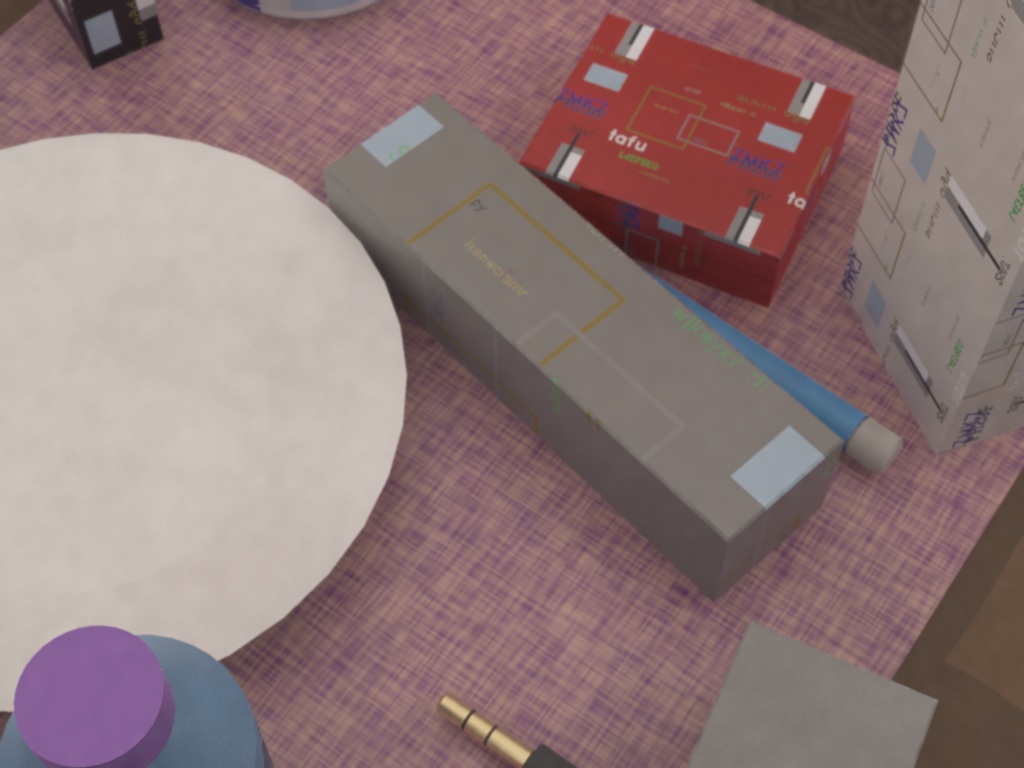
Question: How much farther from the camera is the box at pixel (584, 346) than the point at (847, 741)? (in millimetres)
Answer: Approximately 70 mm

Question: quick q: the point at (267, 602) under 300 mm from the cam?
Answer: No

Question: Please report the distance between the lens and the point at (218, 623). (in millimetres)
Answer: Approximately 450 mm

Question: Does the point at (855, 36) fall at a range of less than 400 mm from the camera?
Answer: No

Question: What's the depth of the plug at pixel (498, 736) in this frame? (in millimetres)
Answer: Approximately 443 mm

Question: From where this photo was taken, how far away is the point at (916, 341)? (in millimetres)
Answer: Approximately 485 mm

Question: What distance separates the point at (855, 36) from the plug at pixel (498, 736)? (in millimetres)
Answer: Approximately 530 mm

